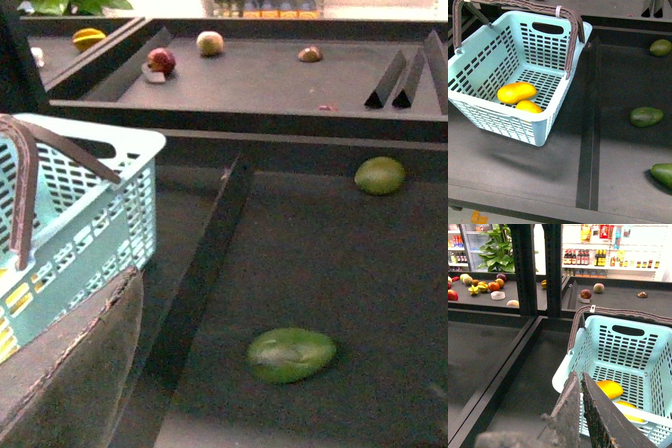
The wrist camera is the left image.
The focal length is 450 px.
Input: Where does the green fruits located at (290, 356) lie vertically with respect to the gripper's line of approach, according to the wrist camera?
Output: 345 mm down
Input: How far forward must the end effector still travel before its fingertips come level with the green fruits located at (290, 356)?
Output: 260 mm
